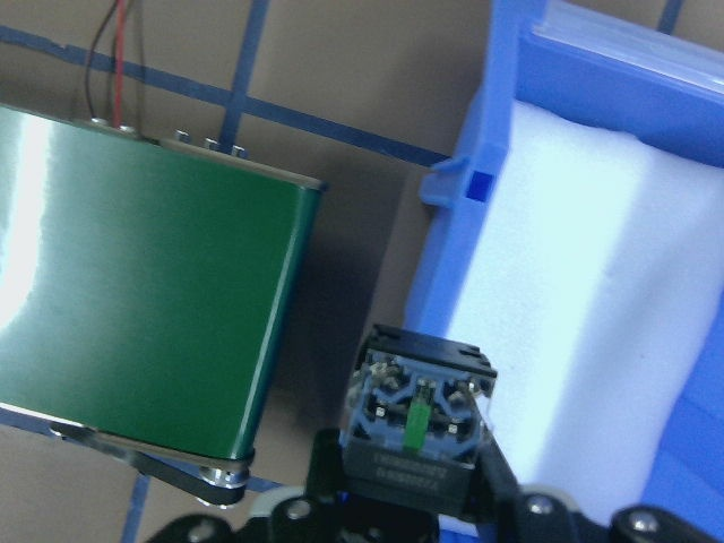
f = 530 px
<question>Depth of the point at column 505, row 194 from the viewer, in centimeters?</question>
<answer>30.0 centimeters</answer>
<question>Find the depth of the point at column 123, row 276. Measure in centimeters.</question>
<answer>26.4 centimeters</answer>
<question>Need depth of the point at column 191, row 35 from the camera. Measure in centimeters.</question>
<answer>31.3 centimeters</answer>
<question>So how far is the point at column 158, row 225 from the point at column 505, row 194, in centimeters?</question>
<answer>18.8 centimeters</answer>
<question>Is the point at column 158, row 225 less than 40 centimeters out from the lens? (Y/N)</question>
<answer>Y</answer>
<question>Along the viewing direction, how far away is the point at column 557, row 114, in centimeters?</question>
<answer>29.6 centimeters</answer>
